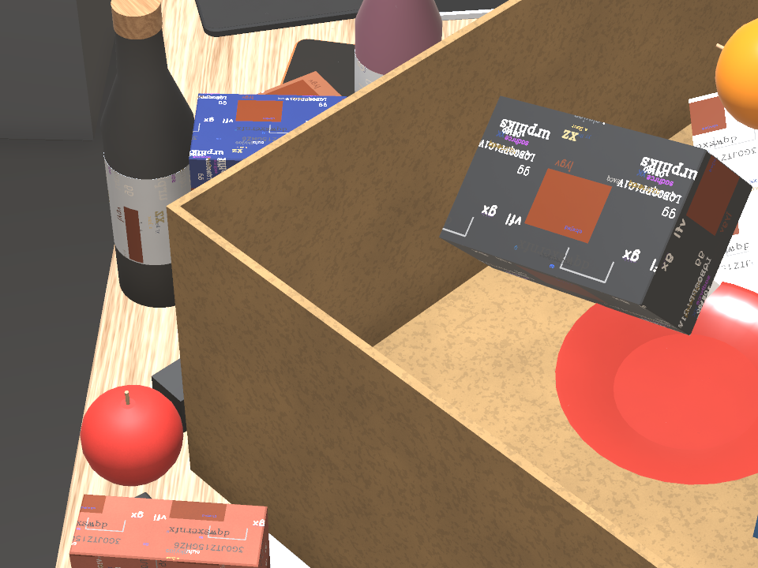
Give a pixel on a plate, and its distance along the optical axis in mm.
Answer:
(667, 390), 1089 mm

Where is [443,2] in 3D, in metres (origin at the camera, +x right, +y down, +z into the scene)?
(0.052, -0.228, 1.521)

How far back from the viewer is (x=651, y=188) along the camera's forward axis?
1.05 meters

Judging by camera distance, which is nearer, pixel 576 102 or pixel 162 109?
pixel 162 109

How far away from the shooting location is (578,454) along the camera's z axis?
118.1 centimetres

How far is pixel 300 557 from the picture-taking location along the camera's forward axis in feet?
3.67

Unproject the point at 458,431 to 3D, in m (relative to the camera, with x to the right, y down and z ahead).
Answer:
(0.039, 0.072, 0.914)

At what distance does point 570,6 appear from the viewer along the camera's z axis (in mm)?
1207

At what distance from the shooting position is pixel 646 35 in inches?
51.17

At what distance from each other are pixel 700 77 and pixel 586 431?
42.7 centimetres

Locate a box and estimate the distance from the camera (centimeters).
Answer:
(598,211), 106.9 centimeters

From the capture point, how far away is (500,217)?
1110 mm

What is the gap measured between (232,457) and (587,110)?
1.202ft

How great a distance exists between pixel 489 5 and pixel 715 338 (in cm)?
49.3

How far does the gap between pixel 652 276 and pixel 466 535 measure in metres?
0.19

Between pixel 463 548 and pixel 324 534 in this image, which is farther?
pixel 324 534

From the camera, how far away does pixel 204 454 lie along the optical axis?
114.5 centimetres

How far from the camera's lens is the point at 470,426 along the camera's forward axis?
90.6 centimetres
